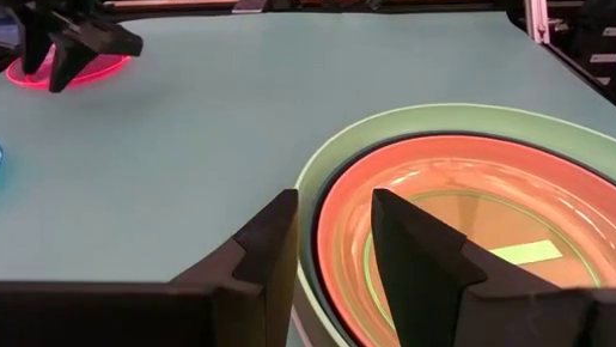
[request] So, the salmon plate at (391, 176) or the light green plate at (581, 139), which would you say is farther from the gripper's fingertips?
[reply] The light green plate.
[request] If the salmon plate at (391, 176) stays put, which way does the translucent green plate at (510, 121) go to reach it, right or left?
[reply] Left.
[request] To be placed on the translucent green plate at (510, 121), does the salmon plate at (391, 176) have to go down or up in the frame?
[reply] Up.
